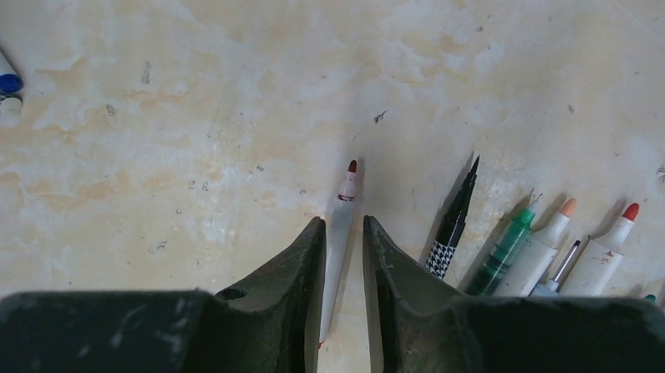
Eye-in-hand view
What's the along-axis gap between the gripper tips and the white pen seen at (340, 223), in cm?
0.7 centimeters.
Checking alignment with the black pen seen at (451, 227): does the arm go left or right?
Right!
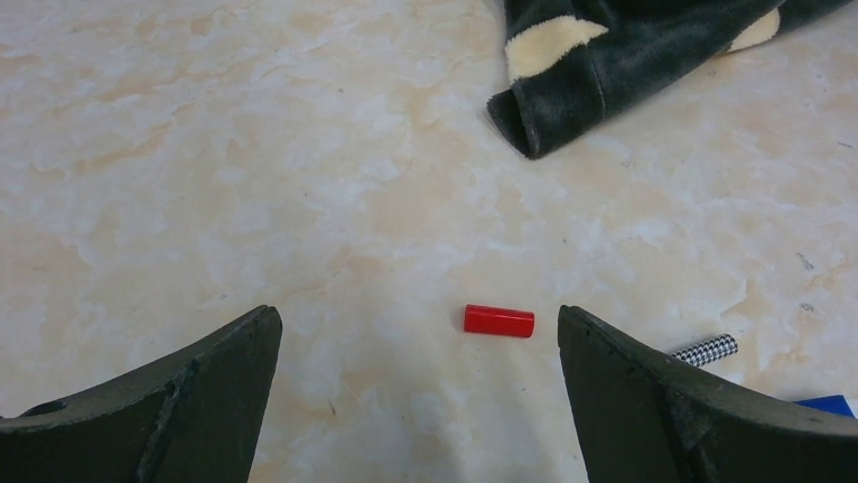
What's the along-axis gap between the gripper tips and the red cap, in cm?
3.6 centimeters.
Checking alignment with the red cap: does the arm go left or right?
Right!
